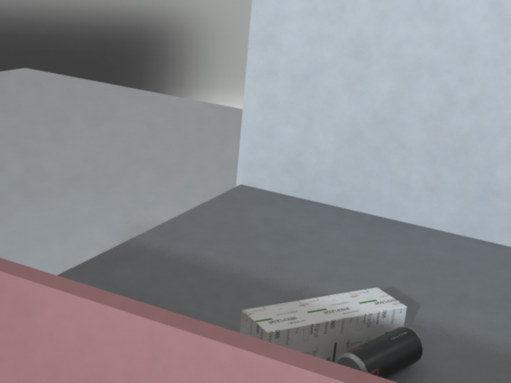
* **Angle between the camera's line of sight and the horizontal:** 17°
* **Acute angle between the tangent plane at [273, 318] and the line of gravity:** 90°
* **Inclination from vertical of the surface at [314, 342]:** 0°
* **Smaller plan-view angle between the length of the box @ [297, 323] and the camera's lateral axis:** 29°
